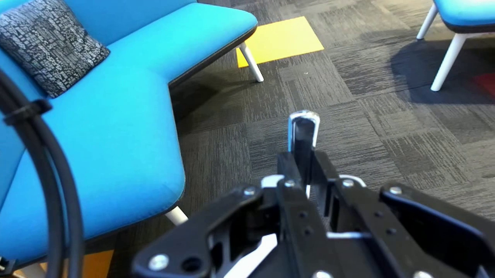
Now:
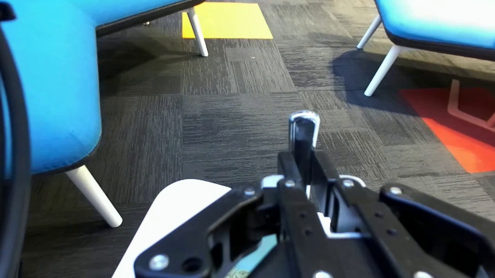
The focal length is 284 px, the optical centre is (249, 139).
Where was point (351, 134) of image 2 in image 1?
[420, 137]
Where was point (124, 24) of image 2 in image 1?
[189, 75]
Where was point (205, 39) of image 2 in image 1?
[259, 65]
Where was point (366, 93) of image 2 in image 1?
[432, 88]
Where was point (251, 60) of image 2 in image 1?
[305, 76]
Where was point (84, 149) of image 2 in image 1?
[175, 195]
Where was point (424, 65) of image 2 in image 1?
out of view
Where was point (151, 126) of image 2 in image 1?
[223, 157]
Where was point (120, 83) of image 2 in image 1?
[192, 121]
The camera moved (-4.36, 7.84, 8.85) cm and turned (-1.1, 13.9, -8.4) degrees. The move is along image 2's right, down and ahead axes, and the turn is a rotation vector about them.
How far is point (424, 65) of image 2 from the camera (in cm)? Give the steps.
In image 1: out of view, so can't triangulate
Estimated depth ~ 192.1 cm
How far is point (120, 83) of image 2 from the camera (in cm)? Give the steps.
In image 1: (192, 121)
Lens distortion: small
With the camera's turn undone = (192, 121) rotated by (1.1, -13.9, 8.4) degrees = (119, 100)
Shift in y = 100 - 83 = 17 px
Pixels from centre = 100 - 139 = -39 px
Depth = (focal length * move down - pixels from centre * move ahead) / shift = (284 * 7.84 - (-39) * 8.85) / 17 = (2226.56 - (-345.15)) / 17 = 2571.71 / 17 = 151.3 cm
